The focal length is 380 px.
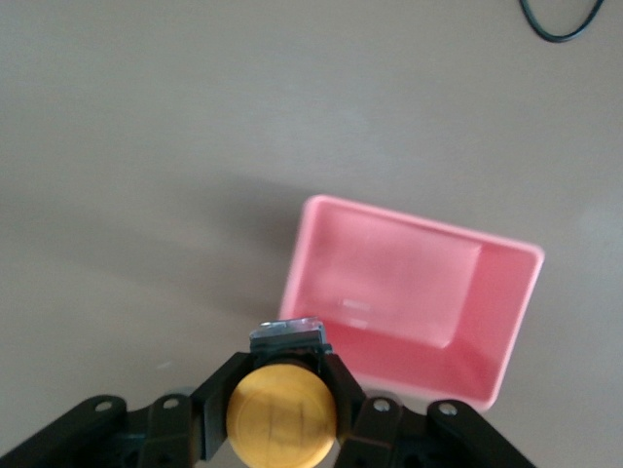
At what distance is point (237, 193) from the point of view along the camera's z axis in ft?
0.962

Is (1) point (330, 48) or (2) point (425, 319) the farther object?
(2) point (425, 319)

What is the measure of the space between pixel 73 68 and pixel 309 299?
0.253 m

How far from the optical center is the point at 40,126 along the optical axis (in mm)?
292

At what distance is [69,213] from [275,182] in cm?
17.0

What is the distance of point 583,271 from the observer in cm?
29.0

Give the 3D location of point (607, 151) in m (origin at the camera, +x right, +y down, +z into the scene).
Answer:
(0.217, -0.062, 0.276)

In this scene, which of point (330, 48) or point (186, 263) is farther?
point (186, 263)

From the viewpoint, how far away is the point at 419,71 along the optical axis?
27.3cm

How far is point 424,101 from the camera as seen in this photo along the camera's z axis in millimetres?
276

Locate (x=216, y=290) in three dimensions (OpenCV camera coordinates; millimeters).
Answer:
(-79, 44, 306)

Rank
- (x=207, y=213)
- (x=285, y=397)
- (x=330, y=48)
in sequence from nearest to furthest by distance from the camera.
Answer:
1. (x=285, y=397)
2. (x=330, y=48)
3. (x=207, y=213)

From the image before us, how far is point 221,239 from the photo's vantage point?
11.79 inches

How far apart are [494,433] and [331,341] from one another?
18.4 cm

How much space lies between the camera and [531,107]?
273 millimetres

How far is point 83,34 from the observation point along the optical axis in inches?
11.03

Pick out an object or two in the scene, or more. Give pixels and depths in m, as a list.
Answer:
- yellow button [280,414]: 0.127 m

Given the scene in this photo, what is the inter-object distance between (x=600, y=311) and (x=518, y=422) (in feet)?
0.369
